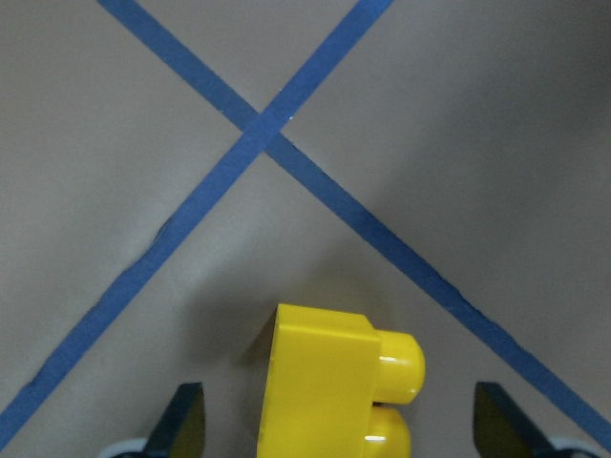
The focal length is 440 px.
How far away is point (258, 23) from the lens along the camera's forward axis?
0.576 feet

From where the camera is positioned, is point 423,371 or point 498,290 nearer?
point 423,371

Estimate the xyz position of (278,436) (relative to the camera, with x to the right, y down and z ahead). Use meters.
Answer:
(-0.011, 0.075, 0.160)

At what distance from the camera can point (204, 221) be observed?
0.181m

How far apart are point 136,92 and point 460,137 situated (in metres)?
0.133

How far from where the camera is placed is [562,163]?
0.188 m

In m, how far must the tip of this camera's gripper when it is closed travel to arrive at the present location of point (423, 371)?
0.034

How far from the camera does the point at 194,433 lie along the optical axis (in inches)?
5.23

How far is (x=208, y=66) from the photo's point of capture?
176 millimetres

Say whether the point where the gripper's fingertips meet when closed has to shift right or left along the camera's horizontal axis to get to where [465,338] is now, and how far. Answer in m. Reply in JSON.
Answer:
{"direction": "right", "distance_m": 0.056}

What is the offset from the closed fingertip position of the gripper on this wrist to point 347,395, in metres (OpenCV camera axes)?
(0.002, 0.002, 0.001)

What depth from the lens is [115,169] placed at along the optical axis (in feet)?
0.582

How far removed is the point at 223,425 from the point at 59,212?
0.366 ft

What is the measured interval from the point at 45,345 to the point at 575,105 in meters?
0.243

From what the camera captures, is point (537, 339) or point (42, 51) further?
point (537, 339)

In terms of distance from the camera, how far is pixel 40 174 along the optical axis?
6.92 inches

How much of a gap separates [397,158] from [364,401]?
0.316 ft

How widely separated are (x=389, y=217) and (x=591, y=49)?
11.0cm

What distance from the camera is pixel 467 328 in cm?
19.2

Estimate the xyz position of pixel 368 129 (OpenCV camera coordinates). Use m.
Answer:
(0.025, -0.042, 0.182)

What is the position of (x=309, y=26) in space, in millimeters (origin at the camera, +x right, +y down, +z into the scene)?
(1, -82, 177)

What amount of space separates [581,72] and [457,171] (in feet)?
0.219

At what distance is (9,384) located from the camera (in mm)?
182

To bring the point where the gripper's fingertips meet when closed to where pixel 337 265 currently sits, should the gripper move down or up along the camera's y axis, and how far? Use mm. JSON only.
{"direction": "up", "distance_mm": 43}
